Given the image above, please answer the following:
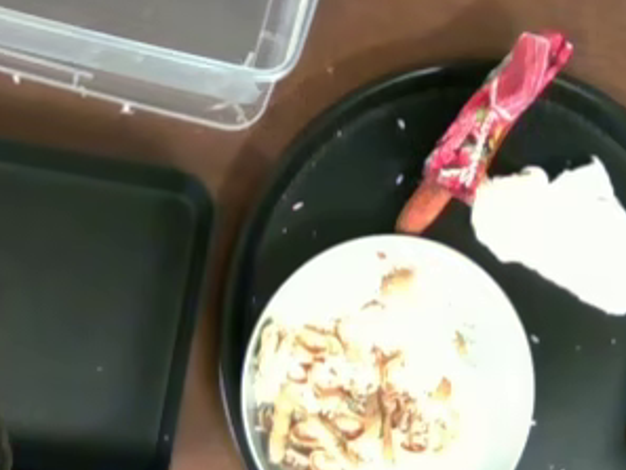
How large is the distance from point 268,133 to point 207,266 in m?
0.10

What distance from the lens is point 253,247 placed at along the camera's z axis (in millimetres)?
440

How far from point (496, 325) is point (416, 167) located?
0.12 metres

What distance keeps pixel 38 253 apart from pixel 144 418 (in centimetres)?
11.8

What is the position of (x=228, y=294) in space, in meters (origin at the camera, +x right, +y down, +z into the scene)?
(-0.051, 0.036, 0.429)

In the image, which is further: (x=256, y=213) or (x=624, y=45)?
(x=624, y=45)

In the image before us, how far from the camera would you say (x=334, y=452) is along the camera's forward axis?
0.43m

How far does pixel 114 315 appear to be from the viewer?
42.6 centimetres

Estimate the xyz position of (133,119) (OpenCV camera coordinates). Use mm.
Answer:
(-114, -75, 440)

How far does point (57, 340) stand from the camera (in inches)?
16.55

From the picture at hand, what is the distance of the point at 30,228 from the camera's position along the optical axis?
1.385 feet

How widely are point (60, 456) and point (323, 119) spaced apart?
25.8cm

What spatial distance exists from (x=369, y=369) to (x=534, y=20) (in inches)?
11.05

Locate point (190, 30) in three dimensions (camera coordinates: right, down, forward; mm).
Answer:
(-81, -136, 448)

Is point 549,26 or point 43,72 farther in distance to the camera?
point 549,26

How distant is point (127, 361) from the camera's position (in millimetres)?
426

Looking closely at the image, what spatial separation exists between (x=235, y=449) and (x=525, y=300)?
216 millimetres

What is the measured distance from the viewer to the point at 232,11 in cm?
45.4

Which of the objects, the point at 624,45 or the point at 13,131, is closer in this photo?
the point at 13,131

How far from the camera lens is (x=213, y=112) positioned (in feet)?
1.46

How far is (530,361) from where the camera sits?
449 millimetres
